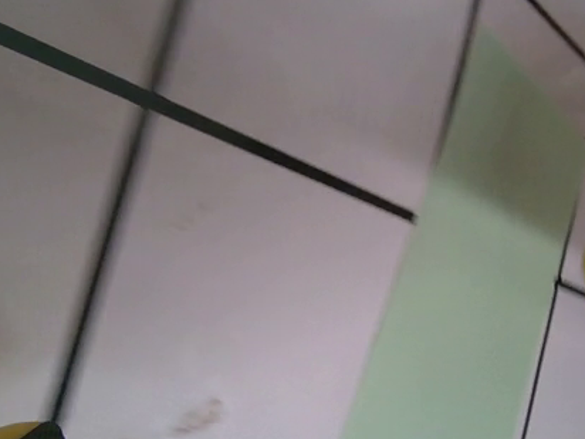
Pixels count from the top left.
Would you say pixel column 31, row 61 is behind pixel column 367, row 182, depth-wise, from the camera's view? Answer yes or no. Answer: No.
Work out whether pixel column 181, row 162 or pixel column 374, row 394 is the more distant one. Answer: pixel column 374, row 394
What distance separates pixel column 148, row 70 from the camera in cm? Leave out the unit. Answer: 12.9
